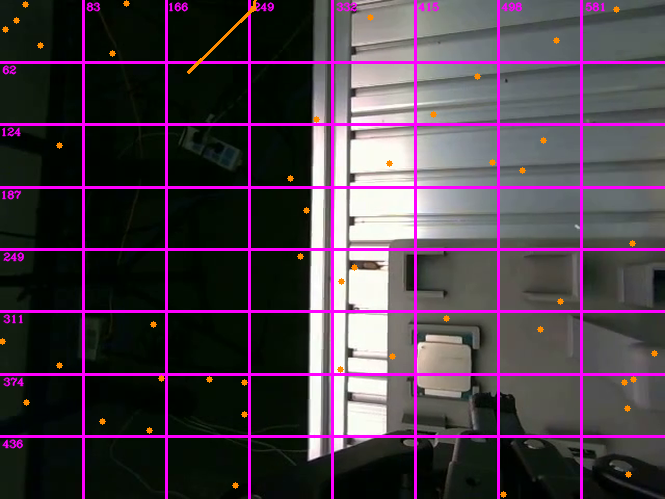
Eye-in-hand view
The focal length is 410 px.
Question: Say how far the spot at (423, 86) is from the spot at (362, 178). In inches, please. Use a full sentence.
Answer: The spot at (423, 86) and the spot at (362, 178) are 3.7in apart.

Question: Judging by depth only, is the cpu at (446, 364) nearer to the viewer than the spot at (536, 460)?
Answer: no

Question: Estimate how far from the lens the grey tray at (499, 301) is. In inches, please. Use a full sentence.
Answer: The grey tray at (499, 301) is at a depth of 12.8in.

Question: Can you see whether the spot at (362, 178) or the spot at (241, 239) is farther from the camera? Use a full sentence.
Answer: Given the spot at (362, 178) and the spot at (241, 239), the farther one from the lens is the spot at (241, 239).

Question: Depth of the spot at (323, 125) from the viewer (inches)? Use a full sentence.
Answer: The spot at (323, 125) appears at a camera distance of 14.9in.

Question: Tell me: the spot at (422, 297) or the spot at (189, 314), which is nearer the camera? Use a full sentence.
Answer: Of the spot at (422, 297) and the spot at (189, 314), the camera is closer to the spot at (422, 297).

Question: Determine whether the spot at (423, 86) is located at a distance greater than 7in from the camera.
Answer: yes

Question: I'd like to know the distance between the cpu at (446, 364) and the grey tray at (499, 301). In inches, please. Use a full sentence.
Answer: Measured in 3D, the distance from the cpu at (446, 364) to the grey tray at (499, 301) is 2.6in.

